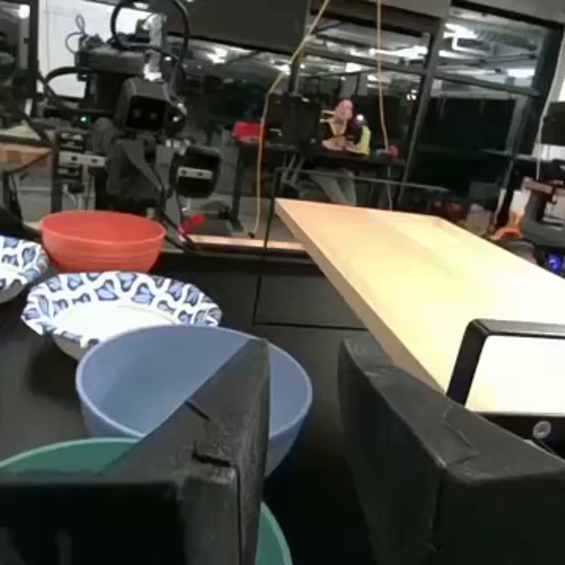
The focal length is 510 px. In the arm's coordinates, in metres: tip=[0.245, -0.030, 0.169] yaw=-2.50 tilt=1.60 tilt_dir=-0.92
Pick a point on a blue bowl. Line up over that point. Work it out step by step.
Blue bowl: at (148, 368)
Spot straight below the gripper: below the picture
Offset right in the picture ≈ -0.075 m
Offset up in the picture ≈ 0.233 m
Picture right, in the arm's axes = (cos(yaw), sin(yaw)) = (cos(-2.50), sin(-2.50)) = (-0.801, -0.598)
Picture up, in the arm's axes = (-sin(yaw), cos(yaw)) = (0.598, -0.801)
Move = offset right × picture right + offset up × picture up = -0.075 × (-0.801, -0.598) + 0.233 × (0.598, -0.801) = (0.199, -0.142) m
Goal = tip + move = (0.245, -0.030) + (0.199, -0.142) = (0.444, -0.172) m
Length of the move = √(0.199² + (-0.142)²) = 0.244 m
Lined up to begin with (within 0.02 m)? 0.244 ≥ 0.02, so no
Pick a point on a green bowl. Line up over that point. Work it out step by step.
Green bowl: at (85, 455)
Spot straight below the gripper: below the picture
Offset right in the picture ≈ -0.080 m
Offset up in the picture ≈ 0.107 m
Picture right, in the arm's axes = (cos(yaw), sin(yaw)) = (cos(-2.50), sin(-2.50)) = (-0.801, -0.598)
Picture up, in the arm's axes = (-sin(yaw), cos(yaw)) = (0.598, -0.801)
Move = offset right × picture right + offset up × picture up = -0.080 × (-0.801, -0.598) + 0.107 × (0.598, -0.801) = (0.128, -0.038) m
Goal = tip + move = (0.245, -0.030) + (0.128, -0.038) = (0.373, -0.068) m
Length of the move = √(0.128² + (-0.038)²) = 0.134 m
Lined up to begin with (within 0.02 m)? 0.134 ≥ 0.02, so no
